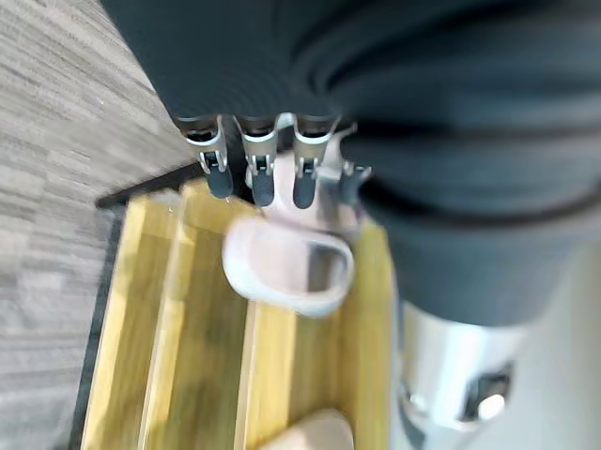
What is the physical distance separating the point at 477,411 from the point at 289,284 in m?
0.282

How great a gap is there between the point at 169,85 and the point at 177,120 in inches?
1.39

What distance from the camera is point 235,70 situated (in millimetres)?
67

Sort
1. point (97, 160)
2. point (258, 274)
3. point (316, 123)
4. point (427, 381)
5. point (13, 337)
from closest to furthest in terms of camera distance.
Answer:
point (427, 381) → point (316, 123) → point (258, 274) → point (13, 337) → point (97, 160)

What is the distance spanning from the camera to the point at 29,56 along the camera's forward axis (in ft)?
1.746

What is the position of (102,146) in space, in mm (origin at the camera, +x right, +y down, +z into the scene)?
(-441, -208, 629)

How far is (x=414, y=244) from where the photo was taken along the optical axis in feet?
0.202

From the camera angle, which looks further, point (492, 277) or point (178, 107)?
point (178, 107)

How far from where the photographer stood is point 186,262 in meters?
0.458

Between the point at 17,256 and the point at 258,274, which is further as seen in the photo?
the point at 17,256

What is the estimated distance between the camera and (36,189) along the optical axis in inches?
21.08

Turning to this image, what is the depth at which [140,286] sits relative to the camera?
579 mm

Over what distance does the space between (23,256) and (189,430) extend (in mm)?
425

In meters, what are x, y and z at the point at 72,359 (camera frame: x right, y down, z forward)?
(-0.458, 0.227, 0.569)

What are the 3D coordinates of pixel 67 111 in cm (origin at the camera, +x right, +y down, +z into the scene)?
(-48.0, -26.5, 58.0)

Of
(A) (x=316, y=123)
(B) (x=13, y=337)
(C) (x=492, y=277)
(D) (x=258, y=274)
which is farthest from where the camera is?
(B) (x=13, y=337)

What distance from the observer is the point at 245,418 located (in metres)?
0.322

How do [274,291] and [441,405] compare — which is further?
[274,291]

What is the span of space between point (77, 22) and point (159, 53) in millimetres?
814

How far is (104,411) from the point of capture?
0.520 meters

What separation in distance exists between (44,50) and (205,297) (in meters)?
0.579

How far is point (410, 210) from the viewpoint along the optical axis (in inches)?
2.37

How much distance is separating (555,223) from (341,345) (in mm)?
483
